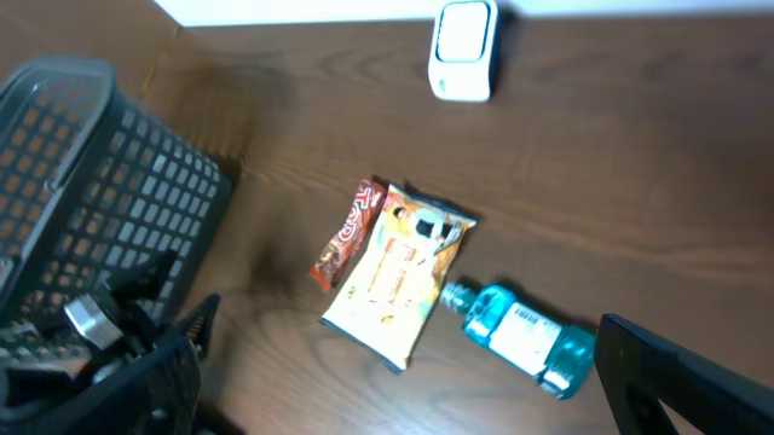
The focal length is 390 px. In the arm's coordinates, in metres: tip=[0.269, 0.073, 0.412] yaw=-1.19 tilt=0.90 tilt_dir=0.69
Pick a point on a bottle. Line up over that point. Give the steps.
Bottle: pixel (547, 346)
Spot straight below the gripper: (512, 383)
Error right in the image ≈ 0.044 m
Error up in the image ≈ 0.036 m
Image right, in the arm's axes = (cos(yaw), sin(yaw)) = (cos(-1.19), sin(-1.19)) = (0.372, -0.928)
Image up, in the arm's axes = (-sin(yaw), cos(yaw)) = (0.928, 0.372)
Move = error right × image right + error up × image up = 0.044 × (0.372, -0.928) + 0.036 × (0.928, 0.372) = (0.050, -0.027) m
Goal = tip + move = (0.269, 0.073) + (0.050, -0.027) = (0.319, 0.046) m
Distance to move = √(0.050² + (-0.027)²) = 0.057 m
Lined up already (within 0.02 m)? 0.057 ≥ 0.02, so no
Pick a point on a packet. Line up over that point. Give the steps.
Packet: pixel (380, 308)
Spot straight below the gripper: (512, 383)
Error right in the image ≈ -0.154 m
Error up in the image ≈ 0.090 m
Image right, in the arm's axes = (cos(yaw), sin(yaw)) = (cos(-1.19), sin(-1.19)) = (0.372, -0.928)
Image up, in the arm's axes = (-sin(yaw), cos(yaw)) = (0.928, 0.372)
Move = error right × image right + error up × image up = -0.154 × (0.372, -0.928) + 0.090 × (0.928, 0.372) = (0.026, 0.176) m
Goal = tip + move = (0.269, 0.073) + (0.026, 0.176) = (0.295, 0.249) m
Distance to move = √(0.026² + 0.176²) = 0.178 m
Lined up already (within 0.02 m)? 0.178 ≥ 0.02, so no
